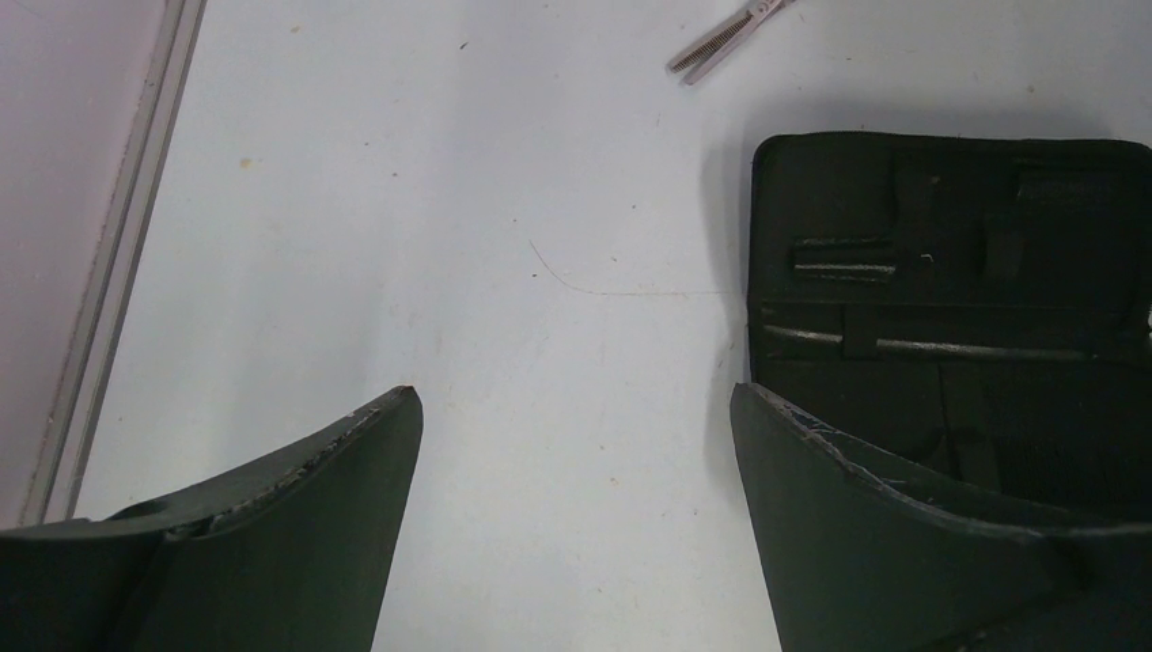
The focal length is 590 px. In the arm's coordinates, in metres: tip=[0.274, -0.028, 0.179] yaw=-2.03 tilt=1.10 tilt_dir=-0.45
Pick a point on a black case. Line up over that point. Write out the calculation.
Black case: pixel (950, 251)
Going straight down, the gripper lands at: (585, 435)
Error right in the image ~ 0.199 m
Error up in the image ~ 0.095 m
Image right, in the arm's axes = (cos(yaw), sin(yaw)) = (cos(-2.03), sin(-2.03)) = (-0.443, -0.896)
Image up, in the arm's axes = (-sin(yaw), cos(yaw)) = (0.896, -0.443)
Move = error right * image right + error up * image up = 0.199 * (-0.443, -0.896) + 0.095 * (0.896, -0.443) = (-0.003, -0.220) m
Target = tip + move = (0.274, -0.028) + (-0.003, -0.220) = (0.271, -0.248) m
Length of the move = sqrt((-0.003)**2 + (-0.220)**2) = 0.220 m
Lined up before moving (within 0.02 m)? 0.220 >= 0.02, so no
